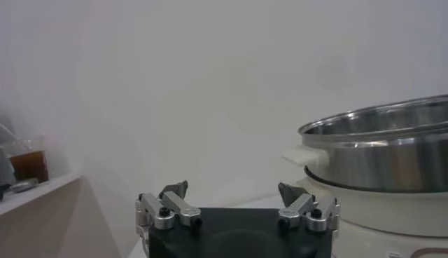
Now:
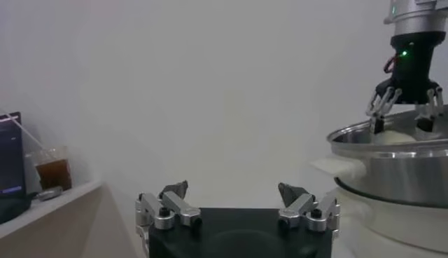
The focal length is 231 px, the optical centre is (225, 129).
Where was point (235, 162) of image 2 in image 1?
[215, 154]
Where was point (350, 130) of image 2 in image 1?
[321, 123]
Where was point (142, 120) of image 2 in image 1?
[122, 112]
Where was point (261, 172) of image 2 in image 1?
[241, 165]
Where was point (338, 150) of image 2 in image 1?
[308, 141]
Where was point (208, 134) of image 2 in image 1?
[189, 126]
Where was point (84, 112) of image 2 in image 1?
[61, 103]
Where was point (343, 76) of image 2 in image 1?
[320, 72]
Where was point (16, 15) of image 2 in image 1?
out of view
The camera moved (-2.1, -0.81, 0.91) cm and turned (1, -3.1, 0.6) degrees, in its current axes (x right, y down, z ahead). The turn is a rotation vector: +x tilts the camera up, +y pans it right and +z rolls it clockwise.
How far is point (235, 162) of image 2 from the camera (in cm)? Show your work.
Same point in image 1: (215, 154)
Lens distortion: small
Corrected for the turn = (215, 154) rotated by (-1, 3.1, -0.6) degrees = (228, 158)
Disparity in x = 228 - 235 = -7 px, too small to triangulate
Depth ≈ 68.3 cm
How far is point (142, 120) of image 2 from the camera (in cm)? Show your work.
Same point in image 1: (122, 112)
Lens distortion: small
Corrected for the turn = (122, 112) rotated by (-1, 3.1, -0.6) degrees = (137, 117)
Disparity in x = 137 - 142 = -5 px, too small to triangulate
Depth ≈ 68.4 cm
